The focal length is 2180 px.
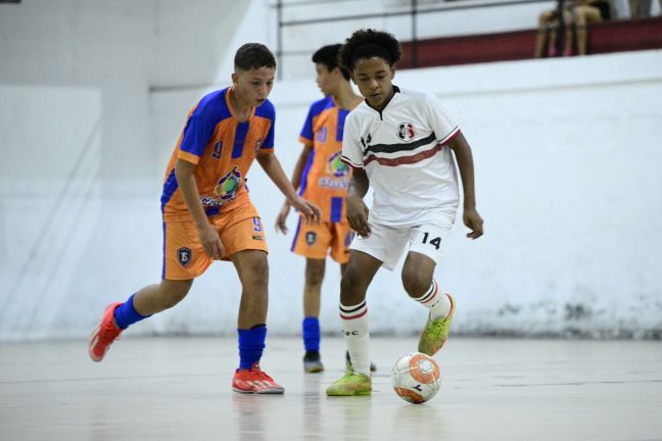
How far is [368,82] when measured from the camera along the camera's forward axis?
11391 mm

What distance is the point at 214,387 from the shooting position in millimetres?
12742

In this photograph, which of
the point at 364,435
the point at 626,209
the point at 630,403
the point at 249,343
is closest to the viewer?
the point at 364,435

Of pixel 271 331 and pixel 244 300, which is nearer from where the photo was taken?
pixel 244 300

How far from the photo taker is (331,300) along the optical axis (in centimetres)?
2445

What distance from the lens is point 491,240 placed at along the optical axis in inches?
910

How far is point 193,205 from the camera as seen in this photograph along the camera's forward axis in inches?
452

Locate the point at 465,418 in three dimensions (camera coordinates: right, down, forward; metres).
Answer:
(0.55, 0.81, 8.99)

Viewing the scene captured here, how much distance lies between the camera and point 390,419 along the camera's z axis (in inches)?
356

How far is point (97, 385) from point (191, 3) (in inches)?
541

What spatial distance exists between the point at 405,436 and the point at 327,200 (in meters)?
8.24

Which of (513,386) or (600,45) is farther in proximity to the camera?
(600,45)

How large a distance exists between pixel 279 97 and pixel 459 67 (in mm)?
2805

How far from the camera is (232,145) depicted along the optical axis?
39.5 feet

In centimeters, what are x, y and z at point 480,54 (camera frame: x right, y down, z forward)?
(176, -195, 2566)

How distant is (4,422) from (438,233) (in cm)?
308

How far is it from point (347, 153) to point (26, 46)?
13.9 meters

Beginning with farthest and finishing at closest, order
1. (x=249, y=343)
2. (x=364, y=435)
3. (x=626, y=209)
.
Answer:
(x=626, y=209)
(x=249, y=343)
(x=364, y=435)

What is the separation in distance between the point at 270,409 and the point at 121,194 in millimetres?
16360

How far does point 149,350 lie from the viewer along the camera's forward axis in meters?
20.6

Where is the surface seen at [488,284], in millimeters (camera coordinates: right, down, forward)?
(1670, 676, 23078)

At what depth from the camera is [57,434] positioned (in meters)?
8.27

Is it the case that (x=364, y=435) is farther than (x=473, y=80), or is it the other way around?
(x=473, y=80)
